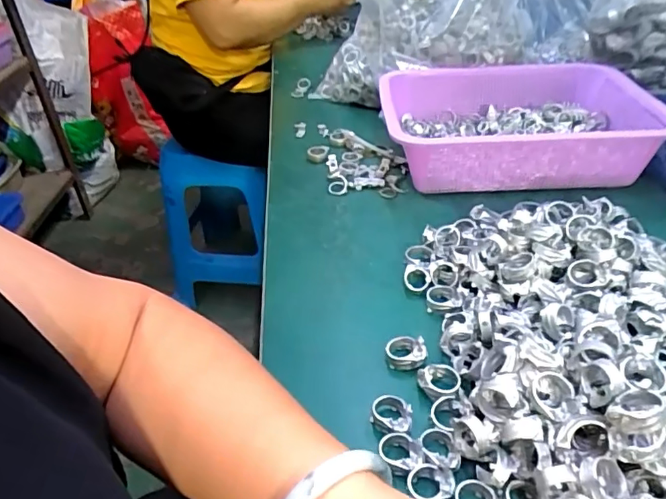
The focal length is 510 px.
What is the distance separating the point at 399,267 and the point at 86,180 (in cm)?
171.9

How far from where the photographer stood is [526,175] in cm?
55.5

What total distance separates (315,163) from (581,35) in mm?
573

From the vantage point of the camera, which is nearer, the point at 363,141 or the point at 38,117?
the point at 363,141

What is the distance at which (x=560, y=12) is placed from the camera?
844 mm

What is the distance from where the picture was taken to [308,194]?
58.1 cm

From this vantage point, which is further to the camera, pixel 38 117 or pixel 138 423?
pixel 38 117

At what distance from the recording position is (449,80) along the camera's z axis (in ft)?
2.172

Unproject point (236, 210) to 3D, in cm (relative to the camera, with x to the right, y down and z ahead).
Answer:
(-31.2, -12.7, 166.6)

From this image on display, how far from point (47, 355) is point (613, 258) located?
15.29 inches

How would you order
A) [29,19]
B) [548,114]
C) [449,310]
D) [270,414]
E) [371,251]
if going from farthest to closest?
[29,19] > [548,114] > [371,251] > [449,310] > [270,414]

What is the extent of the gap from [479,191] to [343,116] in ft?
0.902

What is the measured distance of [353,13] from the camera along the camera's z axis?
1.039 metres

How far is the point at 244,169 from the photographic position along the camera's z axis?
1192 millimetres

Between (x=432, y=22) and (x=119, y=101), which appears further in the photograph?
(x=119, y=101)

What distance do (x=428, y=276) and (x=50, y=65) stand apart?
1607 mm

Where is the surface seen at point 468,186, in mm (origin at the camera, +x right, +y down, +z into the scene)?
(151, -70, 568)

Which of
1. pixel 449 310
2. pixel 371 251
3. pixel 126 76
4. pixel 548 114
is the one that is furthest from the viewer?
pixel 126 76

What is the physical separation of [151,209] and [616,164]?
181.6cm

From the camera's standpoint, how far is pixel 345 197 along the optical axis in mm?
574

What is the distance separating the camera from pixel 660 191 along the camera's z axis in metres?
0.551

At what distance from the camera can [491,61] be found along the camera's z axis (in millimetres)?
681

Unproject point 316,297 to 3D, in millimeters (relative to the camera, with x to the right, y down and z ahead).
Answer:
(-14, 41, 442)
